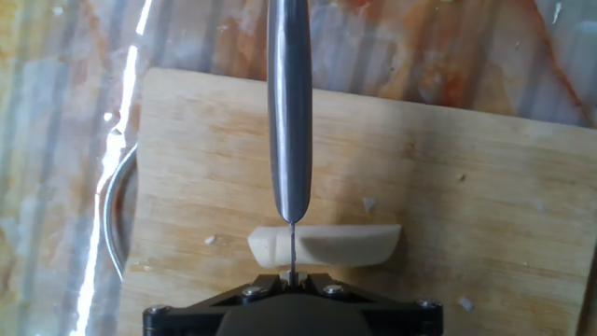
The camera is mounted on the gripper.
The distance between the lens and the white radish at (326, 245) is 26.8 cm.
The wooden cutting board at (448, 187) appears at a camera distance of 29.0 cm.
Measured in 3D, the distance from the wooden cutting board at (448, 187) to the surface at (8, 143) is 35.8 cm.
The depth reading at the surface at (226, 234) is 31.8 cm.
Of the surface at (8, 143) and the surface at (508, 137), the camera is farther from the surface at (8, 143).
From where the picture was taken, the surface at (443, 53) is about 30.1 cm away.
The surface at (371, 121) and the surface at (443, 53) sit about 7.1 cm from each other.
